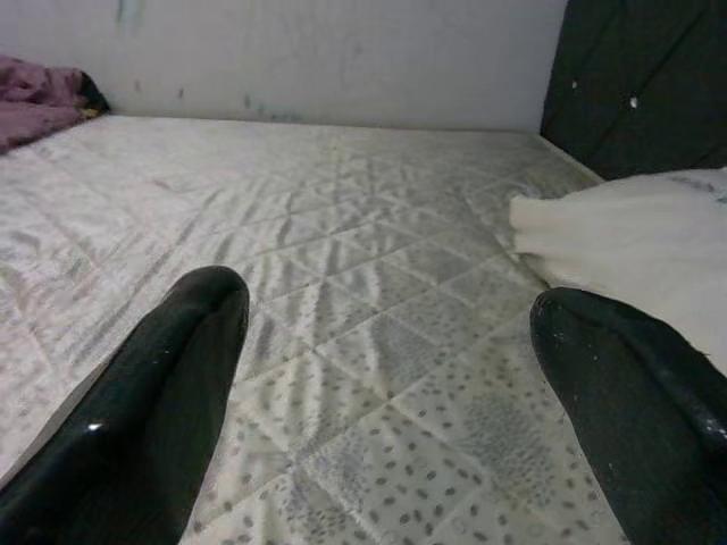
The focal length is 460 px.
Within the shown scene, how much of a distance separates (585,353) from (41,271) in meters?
0.655

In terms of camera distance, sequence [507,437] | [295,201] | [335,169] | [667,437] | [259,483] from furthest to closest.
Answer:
[335,169] → [295,201] → [507,437] → [259,483] → [667,437]

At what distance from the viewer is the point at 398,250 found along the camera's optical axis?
2.177ft

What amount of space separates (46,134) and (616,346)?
1337mm

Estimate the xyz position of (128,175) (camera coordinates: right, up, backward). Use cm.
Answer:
(-45.7, 18.5, -88.3)

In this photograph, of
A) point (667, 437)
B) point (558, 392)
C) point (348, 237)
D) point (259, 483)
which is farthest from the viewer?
point (348, 237)

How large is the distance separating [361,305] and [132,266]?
30.1 centimetres

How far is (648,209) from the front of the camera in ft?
1.550

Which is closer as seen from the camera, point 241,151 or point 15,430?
point 15,430

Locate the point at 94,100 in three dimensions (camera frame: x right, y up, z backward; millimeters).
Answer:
(-749, 473, -1264)

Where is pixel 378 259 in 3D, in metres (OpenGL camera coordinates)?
(0.018, 0.016, -0.639)

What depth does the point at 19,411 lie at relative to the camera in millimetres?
374

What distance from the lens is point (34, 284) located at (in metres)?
0.540

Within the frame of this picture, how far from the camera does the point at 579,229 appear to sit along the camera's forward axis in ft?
1.707

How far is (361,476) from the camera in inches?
13.35

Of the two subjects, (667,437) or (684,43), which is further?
(684,43)

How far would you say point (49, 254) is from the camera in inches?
23.76

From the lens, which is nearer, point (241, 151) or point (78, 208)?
point (78, 208)

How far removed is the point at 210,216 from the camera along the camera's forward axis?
0.734m

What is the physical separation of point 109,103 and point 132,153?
0.451 metres

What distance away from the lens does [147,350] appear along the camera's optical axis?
0.067 meters

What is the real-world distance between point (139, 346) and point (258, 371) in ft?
1.235

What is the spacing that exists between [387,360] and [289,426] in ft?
0.399
